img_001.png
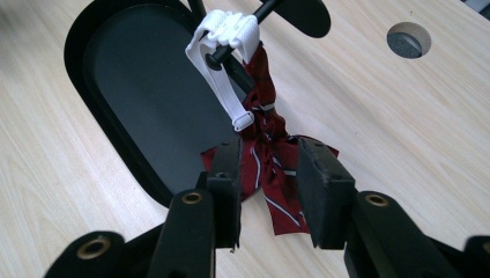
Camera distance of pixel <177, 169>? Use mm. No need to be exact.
272
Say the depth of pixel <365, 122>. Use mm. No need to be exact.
272
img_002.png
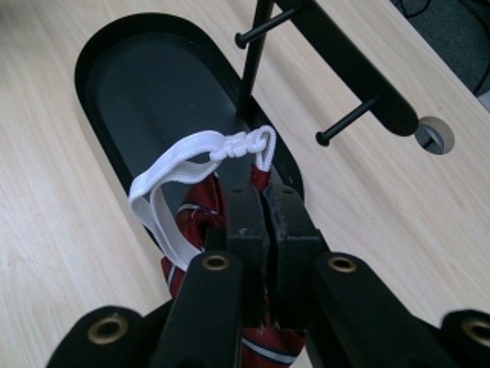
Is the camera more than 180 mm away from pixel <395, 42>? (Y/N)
Y.
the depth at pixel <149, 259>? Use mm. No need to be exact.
308
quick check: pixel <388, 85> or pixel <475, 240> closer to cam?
pixel <388, 85>
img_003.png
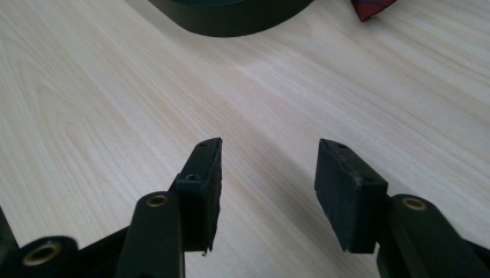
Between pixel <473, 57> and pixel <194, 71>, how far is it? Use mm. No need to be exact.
172
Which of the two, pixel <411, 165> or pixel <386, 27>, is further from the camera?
pixel <386, 27>
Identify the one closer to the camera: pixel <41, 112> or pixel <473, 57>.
pixel <473, 57>
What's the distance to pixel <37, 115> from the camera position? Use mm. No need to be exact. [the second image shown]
335
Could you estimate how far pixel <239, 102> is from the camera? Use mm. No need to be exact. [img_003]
166
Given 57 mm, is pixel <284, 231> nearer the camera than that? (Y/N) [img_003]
N.
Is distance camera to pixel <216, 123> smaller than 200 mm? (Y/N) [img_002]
N.
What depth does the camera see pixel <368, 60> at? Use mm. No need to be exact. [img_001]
290
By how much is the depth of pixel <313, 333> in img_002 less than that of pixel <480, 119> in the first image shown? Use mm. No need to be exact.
189
